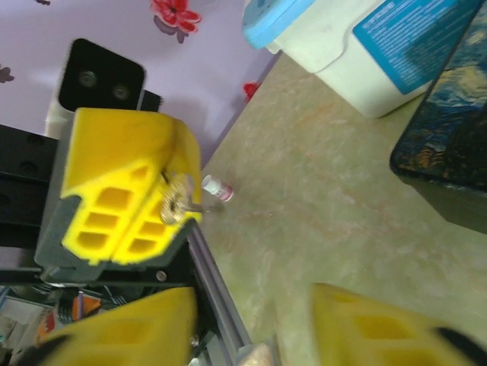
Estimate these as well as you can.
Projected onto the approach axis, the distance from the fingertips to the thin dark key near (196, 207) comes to 0.028m.
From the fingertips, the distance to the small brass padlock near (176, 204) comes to 0.040m.
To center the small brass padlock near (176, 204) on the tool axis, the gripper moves 0.026m to the left and 0.023m up.
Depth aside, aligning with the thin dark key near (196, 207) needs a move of 0.020m to the left and 0.017m up.
